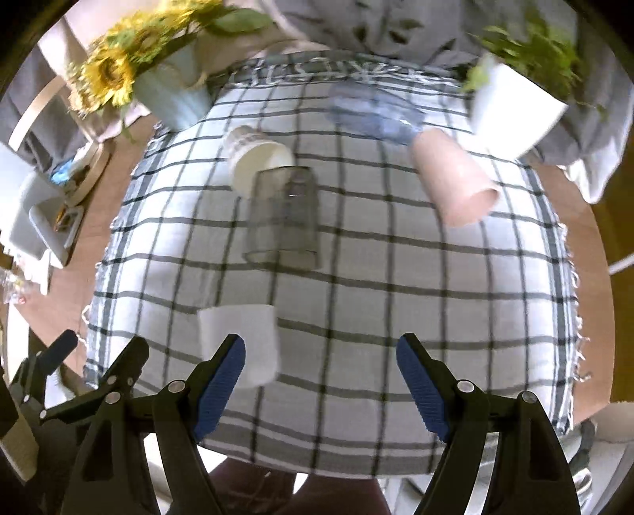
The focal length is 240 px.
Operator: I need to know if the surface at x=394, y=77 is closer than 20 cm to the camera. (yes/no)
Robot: No
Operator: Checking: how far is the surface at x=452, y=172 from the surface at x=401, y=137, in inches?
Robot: 4.2 in
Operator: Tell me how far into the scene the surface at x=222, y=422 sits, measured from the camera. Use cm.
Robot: 19.8 cm
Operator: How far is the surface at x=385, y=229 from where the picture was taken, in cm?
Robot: 24.6 cm
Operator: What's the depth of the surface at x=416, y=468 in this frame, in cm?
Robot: 16.8 cm
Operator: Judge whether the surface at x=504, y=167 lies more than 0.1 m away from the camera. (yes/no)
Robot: Yes
